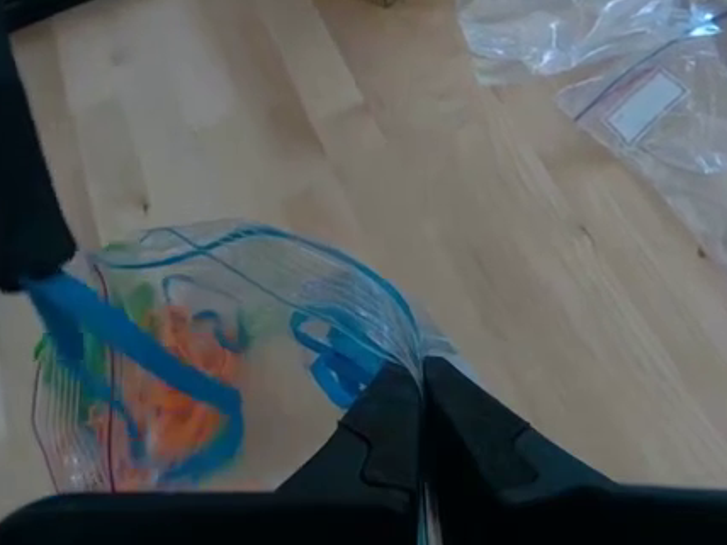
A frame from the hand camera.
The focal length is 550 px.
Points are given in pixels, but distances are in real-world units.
the spot at <391, 95> to the spot at <605, 352> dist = 230 millimetres
the spot at <464, 292> camera range = 339 millimetres
depth at the spot at <605, 352> = 313 millimetres
depth at the spot at <391, 95> = 407 millimetres
which nearer the spot at <646, 174> vs the spot at <269, 21> = the spot at <646, 174>
the spot at <685, 123> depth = 361 millimetres
point-to-point distance the spot at <464, 292>–the spot at <685, 123> = 186 millimetres
Euclidean distance the spot at <646, 174> to the spot at <301, 78> = 254 millimetres
